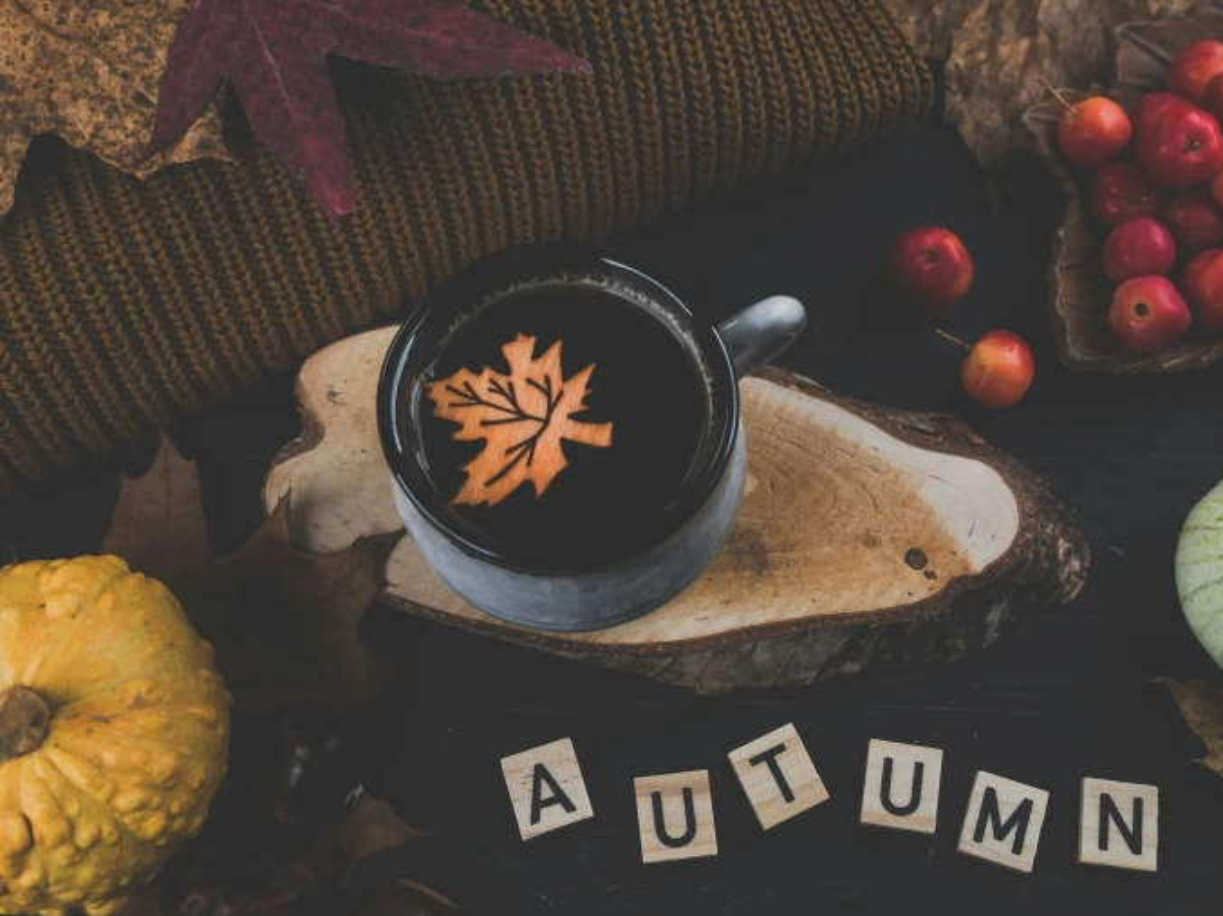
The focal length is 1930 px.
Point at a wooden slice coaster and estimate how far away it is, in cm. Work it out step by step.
Pixel: (792, 551)
Edge pixels: (264, 494), (1081, 573)
Span in the image = sqrt((1081 - 264)^2 + (573 - 494)^2) = 821 px
Real span ≈ 20.9 cm
Distance from the camera = focal length * real span / span in the image = 1930 * 20.9 / 821 = 49.1 cm
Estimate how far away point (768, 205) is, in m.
0.556
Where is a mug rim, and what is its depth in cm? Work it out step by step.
Pixel: (504, 277)
Edge pixels: (378, 378), (736, 414)
Span in the image = sqrt((736 - 378)^2 + (414 - 378)^2) = 360 px
Real span ≈ 8.2 cm
Distance from the camera = focal length * real span / span in the image = 1930 * 8.2 / 360 = 44.0 cm
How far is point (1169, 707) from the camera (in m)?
0.517
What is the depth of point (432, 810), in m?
0.502
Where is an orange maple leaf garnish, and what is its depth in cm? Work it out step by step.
Pixel: (517, 420)
Edge pixels: (452, 499), (591, 364)
Span in the image = sqrt((591 - 452)^2 + (499 - 364)^2) = 194 px
Real span ≈ 4.4 cm
Distance from the camera = focal length * real span / span in the image = 1930 * 4.4 / 194 = 43.8 cm
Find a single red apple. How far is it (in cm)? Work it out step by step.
Pixel: (1176, 141)
Edge pixels: (1140, 100), (1211, 176)
Span in the image = sqrt((1211 - 1140)^2 + (176 - 100)^2) = 104 px
Real span ≈ 2.8 cm
Distance from the camera = focal length * real span / span in the image = 1930 * 2.8 / 104 = 52.0 cm
